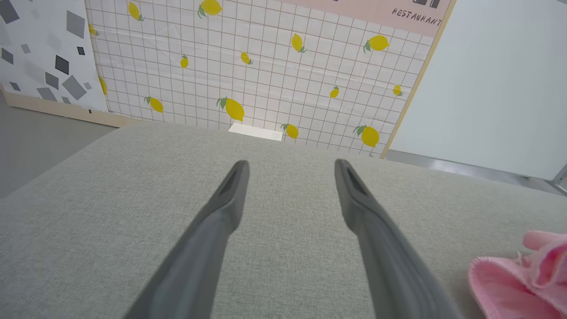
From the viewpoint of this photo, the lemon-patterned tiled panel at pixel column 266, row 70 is 820 millimetres away.
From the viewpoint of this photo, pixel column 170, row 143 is 353 millimetres away.
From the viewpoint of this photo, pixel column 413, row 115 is 1036 millimetres away.
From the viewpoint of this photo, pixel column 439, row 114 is 1025 millimetres away.
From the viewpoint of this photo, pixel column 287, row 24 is 738 millimetres away.
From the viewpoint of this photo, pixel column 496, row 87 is 941 millimetres away.
